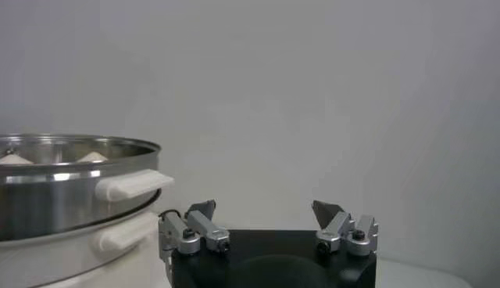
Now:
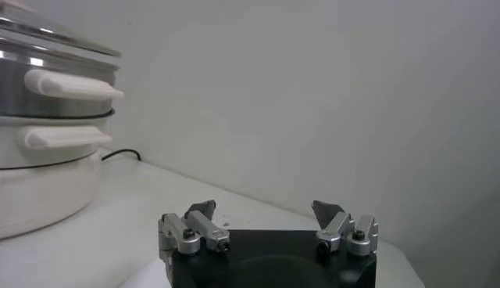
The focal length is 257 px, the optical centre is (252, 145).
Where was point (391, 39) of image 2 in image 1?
[409, 70]
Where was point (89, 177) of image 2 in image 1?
[148, 257]
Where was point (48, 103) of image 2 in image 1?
[112, 205]
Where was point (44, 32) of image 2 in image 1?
[104, 144]
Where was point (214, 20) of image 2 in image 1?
[233, 78]
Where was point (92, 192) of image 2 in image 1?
[151, 269]
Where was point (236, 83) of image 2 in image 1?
[263, 133]
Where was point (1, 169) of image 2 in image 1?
[81, 273]
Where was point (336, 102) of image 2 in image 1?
[365, 138]
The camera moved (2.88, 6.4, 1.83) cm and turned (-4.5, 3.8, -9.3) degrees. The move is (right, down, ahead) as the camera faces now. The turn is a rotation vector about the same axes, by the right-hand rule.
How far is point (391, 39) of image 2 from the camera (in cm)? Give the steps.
Match in image 1: (409, 70)
Lens distortion: small
With the camera's turn undone = (409, 70) rotated by (4.5, -3.8, 9.3) degrees = (401, 76)
Disparity in y = 76 - 39 = 37 px
Pixels from centre = 76 - 145 = -69 px
Depth = (focal length · move down - pixels from centre · move ahead) / disparity = (257 · 6.4 - (-69) · 1.83) / 37 = (1644.8 - (-126.27)) / 37 = 1771.07 / 37 = 47.9 cm
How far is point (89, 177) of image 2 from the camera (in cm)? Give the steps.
Match in image 1: (148, 257)
Lens distortion: small
With the camera's turn undone = (148, 257) rotated by (4.5, -3.8, 9.3) degrees = (116, 217)
Disparity in y = 217 - 177 = 40 px
Pixels from centre = 217 - 145 = 72 px
Depth = (focal length · move down - pixels from centre · move ahead) / disparity = (257 · 6.4 - 72 · 1.83) / 40 = (1644.8 - 131.76) / 40 = 1513.04 / 40 = 37.8 cm
